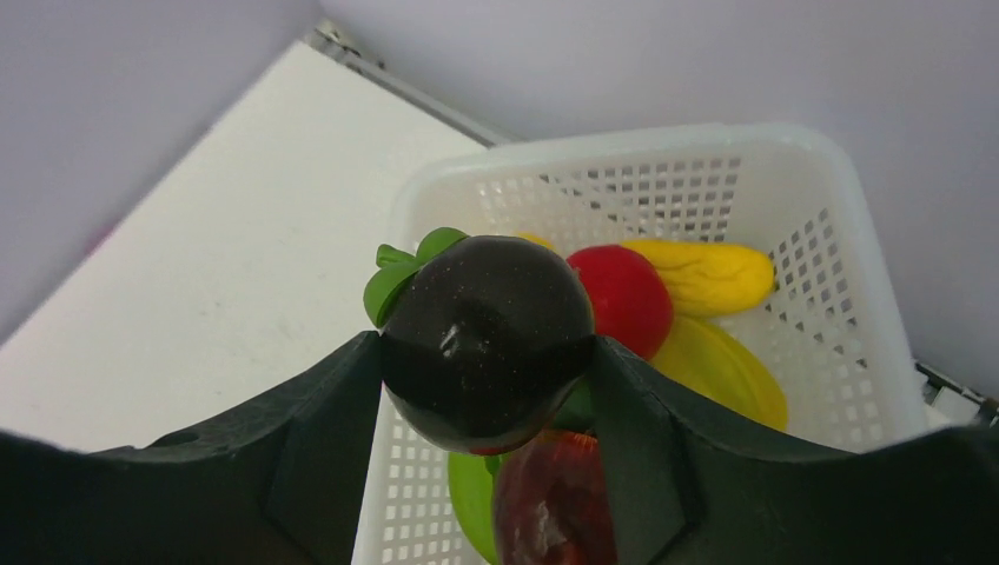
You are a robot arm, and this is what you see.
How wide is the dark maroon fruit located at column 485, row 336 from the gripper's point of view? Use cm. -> The true width of the dark maroon fruit located at column 485, row 336 is 5.1 centimeters.
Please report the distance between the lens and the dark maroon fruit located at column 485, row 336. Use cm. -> The range from the camera to the dark maroon fruit located at column 485, row 336 is 12.4 centimeters.
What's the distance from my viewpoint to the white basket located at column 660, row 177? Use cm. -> Looking through the camera, the white basket located at column 660, row 177 is about 31.7 centimeters away.
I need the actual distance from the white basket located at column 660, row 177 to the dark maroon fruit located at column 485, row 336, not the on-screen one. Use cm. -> From the white basket located at column 660, row 177 to the dark maroon fruit located at column 485, row 336 it is 23.3 centimeters.
